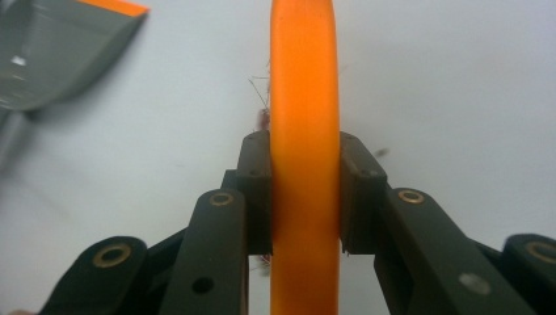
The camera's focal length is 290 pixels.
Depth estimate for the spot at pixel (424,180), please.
Around 18.1 cm

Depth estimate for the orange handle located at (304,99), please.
Around 7.4 cm

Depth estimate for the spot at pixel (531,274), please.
Around 5.3 cm

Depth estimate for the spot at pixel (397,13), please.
Around 20.8 cm

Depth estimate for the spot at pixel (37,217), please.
Around 28.0 cm

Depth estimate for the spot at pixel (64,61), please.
Around 30.7 cm

